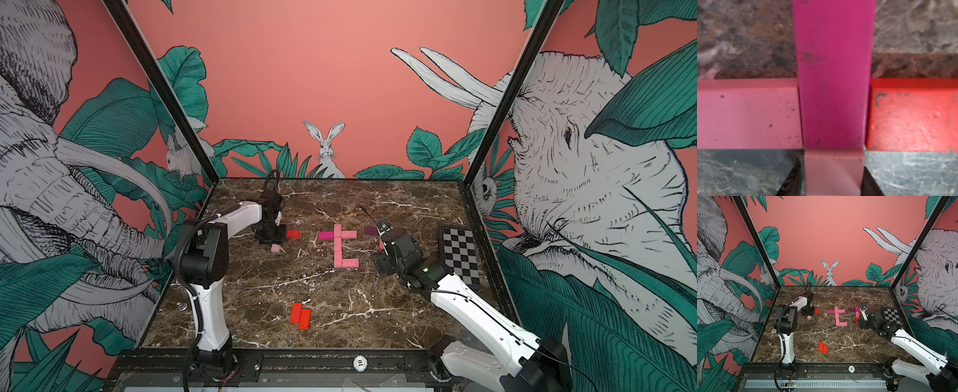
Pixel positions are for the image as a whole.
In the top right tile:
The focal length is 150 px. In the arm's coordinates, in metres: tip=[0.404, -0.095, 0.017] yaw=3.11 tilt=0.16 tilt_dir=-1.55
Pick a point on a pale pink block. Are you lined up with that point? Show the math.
Pale pink block: pixel (833, 192)
Spot straight below the gripper: (828, 174)
Gap right in the image ≈ 0.003 m
Gap up in the image ≈ 0.005 m (as if seen from straight overhead; perspective puts the point's pixel below the landing spot)
Image right, in the arm's axes = (cos(yaw), sin(yaw)) = (cos(3.11), sin(3.11)) = (-1.000, 0.032)
Image up, in the arm's axes = (-sin(yaw), cos(yaw)) = (-0.032, -1.000)
Move = gap right * image right + gap up * image up = 0.003 * (-1.000, 0.032) + 0.005 * (-0.032, -1.000) = (-0.003, -0.005) m
Target = tip + move = (0.404, -0.095) + (-0.003, -0.005) = (0.401, -0.100) m
Distance to move = sqrt((-0.003)^2 + (-0.005)^2) = 0.006 m
Lined up (within 0.02 m)? 0.006 < 0.02, so yes
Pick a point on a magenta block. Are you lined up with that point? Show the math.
Magenta block: pixel (833, 68)
Spot straight below the gripper: (828, 174)
Gap right in the image ≈ 0.003 m
Gap up in the image ≈ 0.065 m
Image right, in the arm's axes = (cos(yaw), sin(yaw)) = (cos(3.11), sin(3.11)) = (-1.000, 0.032)
Image up, in the arm's axes = (-sin(yaw), cos(yaw)) = (-0.032, -1.000)
Move = gap right * image right + gap up * image up = 0.003 * (-1.000, 0.032) + 0.065 * (-0.032, -1.000) = (-0.005, -0.065) m
Target = tip + move = (0.404, -0.095) + (-0.005, -0.065) = (0.399, -0.160) m
Distance to move = sqrt((-0.005)^2 + (-0.065)^2) = 0.065 m
Lined up (within 0.02 m)? 0.065 >= 0.02, so no
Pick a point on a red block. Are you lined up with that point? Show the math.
Red block: pixel (940, 118)
Spot straight below the gripper: (828, 174)
Gap right in the image ≈ 0.049 m
Gap up in the image ≈ 0.045 m
Image right, in the arm's axes = (cos(yaw), sin(yaw)) = (cos(3.11), sin(3.11)) = (-1.000, 0.032)
Image up, in the arm's axes = (-sin(yaw), cos(yaw)) = (-0.032, -1.000)
Move = gap right * image right + gap up * image up = 0.049 * (-1.000, 0.032) + 0.045 * (-0.032, -1.000) = (-0.050, -0.043) m
Target = tip + move = (0.404, -0.095) + (-0.050, -0.043) = (0.354, -0.138) m
Distance to move = sqrt((-0.050)^2 + (-0.043)^2) = 0.066 m
Lined up (within 0.02 m)? 0.066 >= 0.02, so no
